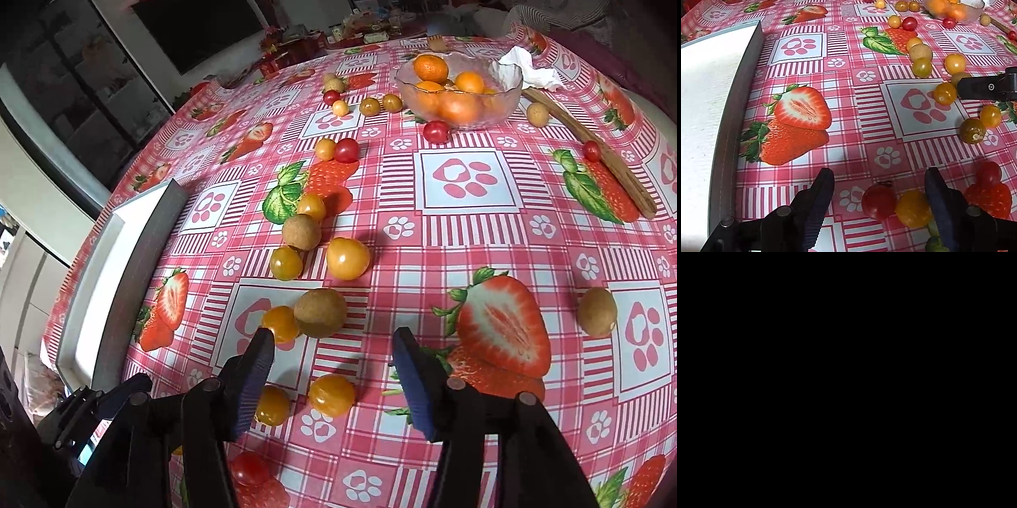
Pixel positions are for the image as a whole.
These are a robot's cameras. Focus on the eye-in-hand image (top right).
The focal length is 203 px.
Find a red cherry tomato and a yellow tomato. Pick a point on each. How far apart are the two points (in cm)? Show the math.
Red cherry tomato: at (878, 202), depth ≈ 11.3 cm
Yellow tomato: at (913, 208), depth ≈ 10.9 cm
Gap in the image plane ≈ 2.0 cm
Depth gap = 11.3 − 10.9 = 0.4 cm
Total distance = √(gap in the image plane² + depth gap²) = √(2.0² + 0.4²) = 2.0 cm
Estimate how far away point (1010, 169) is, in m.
0.15
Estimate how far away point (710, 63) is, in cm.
20.5
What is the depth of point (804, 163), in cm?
13.9
